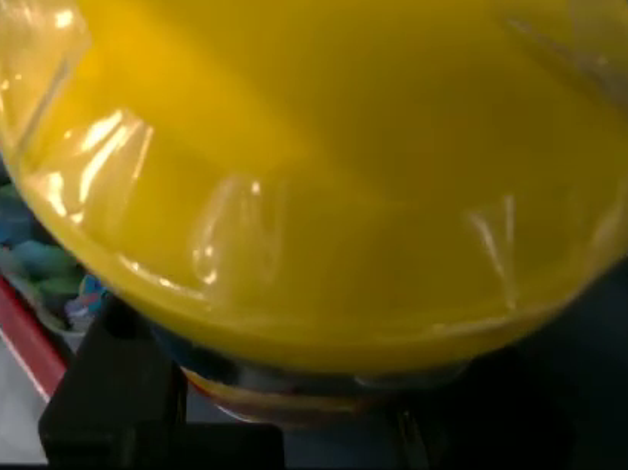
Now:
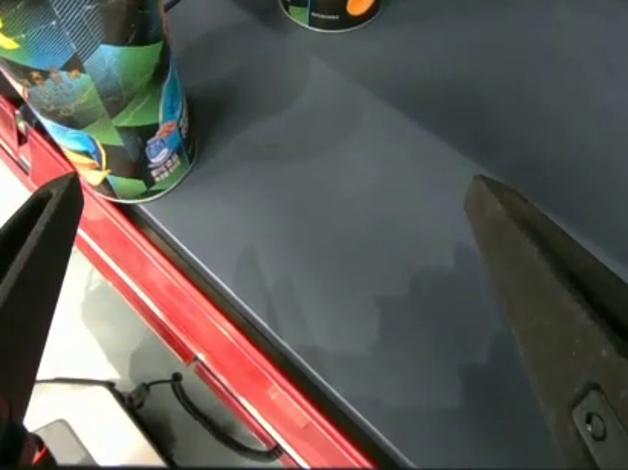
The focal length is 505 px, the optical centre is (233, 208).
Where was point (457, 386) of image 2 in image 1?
out of view
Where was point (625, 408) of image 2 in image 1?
on the gripper
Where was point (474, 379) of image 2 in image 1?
out of view
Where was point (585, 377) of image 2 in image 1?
on the gripper
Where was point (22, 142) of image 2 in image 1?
out of view
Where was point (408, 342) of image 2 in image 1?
out of view
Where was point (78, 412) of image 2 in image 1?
out of view
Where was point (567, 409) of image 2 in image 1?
on the gripper
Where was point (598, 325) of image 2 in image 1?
on the gripper
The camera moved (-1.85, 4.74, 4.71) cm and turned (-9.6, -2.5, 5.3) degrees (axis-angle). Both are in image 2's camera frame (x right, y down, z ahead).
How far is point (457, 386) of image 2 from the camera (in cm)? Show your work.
Same point in image 1: out of view, so can't triangulate
Estimated depth: about 21.2 cm
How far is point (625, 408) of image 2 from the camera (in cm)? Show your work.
Same point in image 1: it moves with the camera, so can't triangulate
Estimated depth: about 7.2 cm
